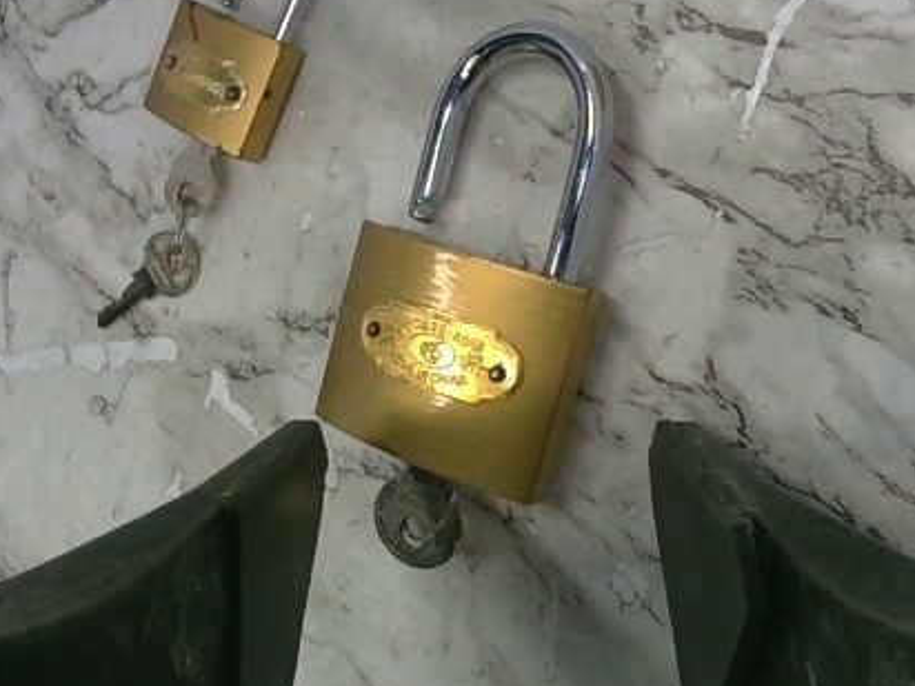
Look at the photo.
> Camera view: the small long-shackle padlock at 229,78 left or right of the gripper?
left
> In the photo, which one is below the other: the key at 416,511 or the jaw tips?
the key at 416,511
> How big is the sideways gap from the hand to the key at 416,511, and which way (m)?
left 0.015 m
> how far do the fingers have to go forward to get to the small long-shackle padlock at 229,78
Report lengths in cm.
7.4 cm
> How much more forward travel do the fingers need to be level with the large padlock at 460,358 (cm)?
1.3 cm
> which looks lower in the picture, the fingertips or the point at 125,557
the point at 125,557
